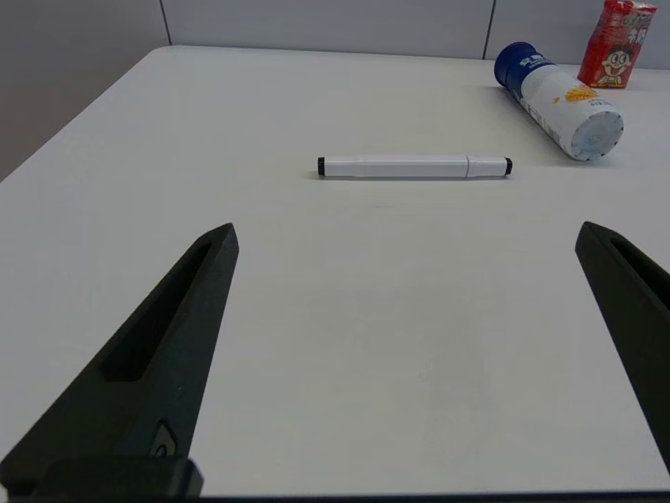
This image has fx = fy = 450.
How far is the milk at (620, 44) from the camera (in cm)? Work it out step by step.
Actual size ~ 5.5 cm
Endpoints: (592, 34), (639, 52)
Size in the image = sqrt((639 - 592)**2 + (52 - 34)**2) = 50 px
Depth = focal length * actual size / size in the image = 450 * 5.5 / 50 = 49.5 cm
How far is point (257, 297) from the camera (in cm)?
24.4
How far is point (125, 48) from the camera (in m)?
0.560
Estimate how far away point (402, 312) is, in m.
0.241
